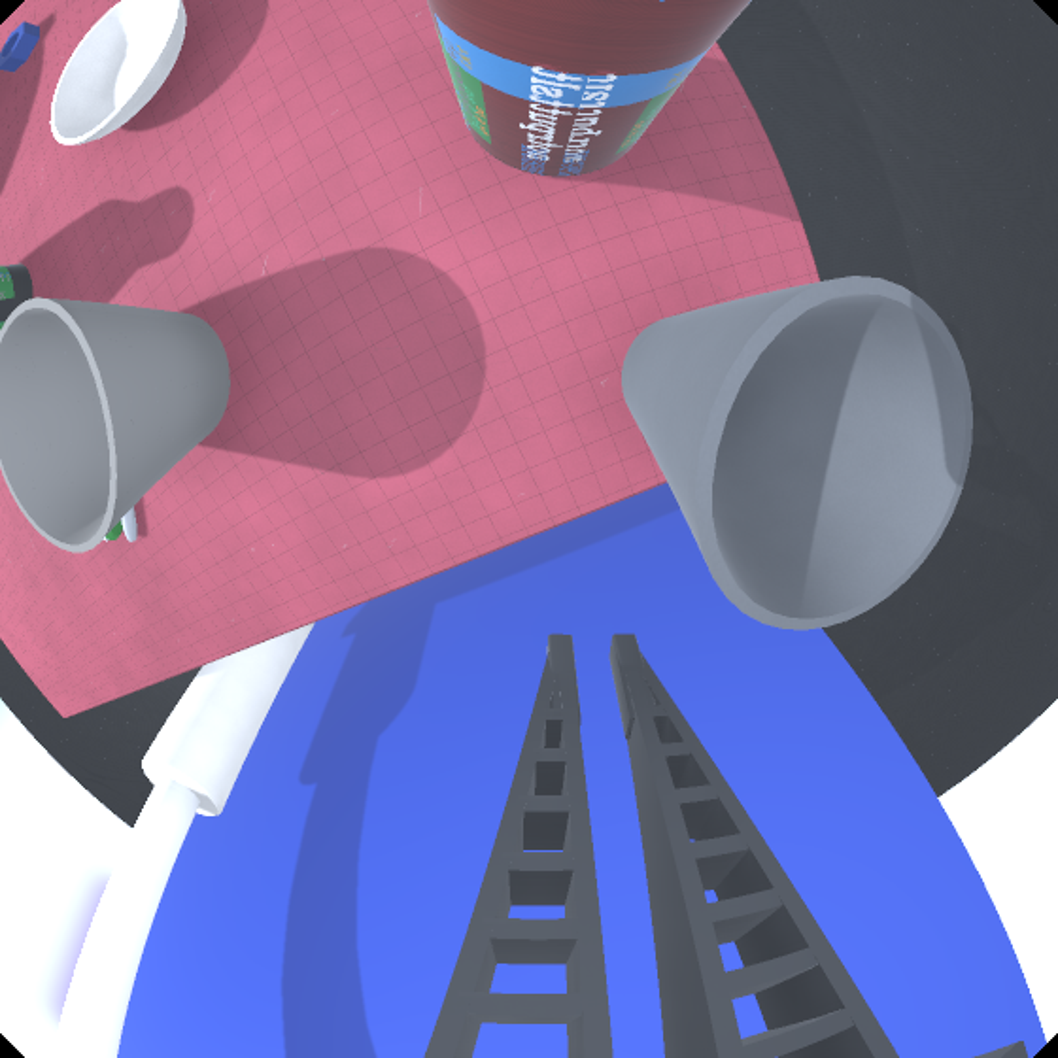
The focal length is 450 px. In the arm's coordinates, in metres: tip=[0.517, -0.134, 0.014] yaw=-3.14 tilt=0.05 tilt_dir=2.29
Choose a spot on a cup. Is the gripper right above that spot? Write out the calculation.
Cup: pixel (807, 441)
Where the gripper would land: (564, 517)
Gap right in the image ≈ 0.070 m
Gap up in the image ≈ 0.051 m
Image right, in the arm's axes = (cos(yaw), sin(yaw)) = (cos(-3.14), sin(-3.14)) = (-1.000, -0.002)
Image up, in the arm's axes = (-sin(yaw), cos(yaw)) = (0.002, -1.000)
Move = gap right · image right + gap up · image up = 0.070 · (-1.000, -0.002) + 0.051 · (0.002, -1.000) = (-0.070, -0.051) m
Goal = tip + move = (0.517, -0.134) + (-0.070, -0.051) = (0.447, -0.185) m
Length of the move = √((-0.070)² + (-0.051)²) = 0.087 m
Lined up (within 0.02 m)? 0.087 ≥ 0.02, so no
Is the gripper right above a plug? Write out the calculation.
Plug: pixel (129, 526)
Where the gripper would land: (564, 517)
Gap right in the image ≈ -0.227 m
Gap up in the image ≈ -0.001 m
Image right, in the arm's axes = (cos(yaw), sin(yaw)) = (cos(-3.14), sin(-3.14)) = (-1.000, -0.002)
Image up, in the arm's axes = (-sin(yaw), cos(yaw)) = (0.002, -1.000)
Move = gap right · image right + gap up · image up = -0.227 · (-1.000, -0.002) + (-0.001) · (0.002, -1.000) = (0.227, 0.001) m
Goal = tip + move = (0.517, -0.134) + (0.227, 0.001) = (0.744, -0.133) m
Length of the move = √(0.227² + 0.001²) = 0.227 m
Lined up (within 0.02 m)? 0.227 ≥ 0.02, so no
